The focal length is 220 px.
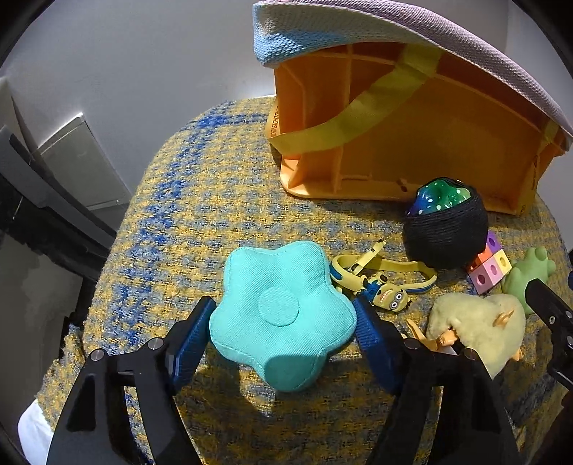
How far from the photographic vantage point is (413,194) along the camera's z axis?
0.159 meters

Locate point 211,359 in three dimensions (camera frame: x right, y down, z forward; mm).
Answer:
(-43, 73, 107)

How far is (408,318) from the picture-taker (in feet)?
0.379

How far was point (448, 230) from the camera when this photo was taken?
10.1cm

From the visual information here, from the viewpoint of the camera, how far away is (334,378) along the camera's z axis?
0.327 feet

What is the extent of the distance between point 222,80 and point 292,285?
37.3cm

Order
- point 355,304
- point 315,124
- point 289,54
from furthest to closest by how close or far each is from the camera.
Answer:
point 315,124 > point 355,304 > point 289,54

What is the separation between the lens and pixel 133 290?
131mm

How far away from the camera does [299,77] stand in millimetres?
100

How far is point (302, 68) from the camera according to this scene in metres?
0.092

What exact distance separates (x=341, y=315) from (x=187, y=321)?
0.072 meters

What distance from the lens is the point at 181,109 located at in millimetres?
349

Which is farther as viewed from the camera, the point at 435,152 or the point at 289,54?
the point at 435,152

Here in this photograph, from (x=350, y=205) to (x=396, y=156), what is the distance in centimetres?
5.3

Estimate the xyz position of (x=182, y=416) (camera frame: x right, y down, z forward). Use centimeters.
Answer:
(-6.0, 10.6, 8.5)

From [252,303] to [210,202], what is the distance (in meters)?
0.104

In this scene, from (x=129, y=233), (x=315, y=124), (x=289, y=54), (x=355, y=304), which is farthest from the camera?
(x=129, y=233)

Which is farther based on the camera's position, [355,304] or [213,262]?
[213,262]

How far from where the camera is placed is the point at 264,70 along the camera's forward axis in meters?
0.300

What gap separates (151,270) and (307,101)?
6.13 inches

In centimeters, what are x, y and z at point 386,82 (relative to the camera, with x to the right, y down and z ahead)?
(5.1, -7.7, 8.6)

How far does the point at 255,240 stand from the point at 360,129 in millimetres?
98

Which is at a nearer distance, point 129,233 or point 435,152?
point 435,152
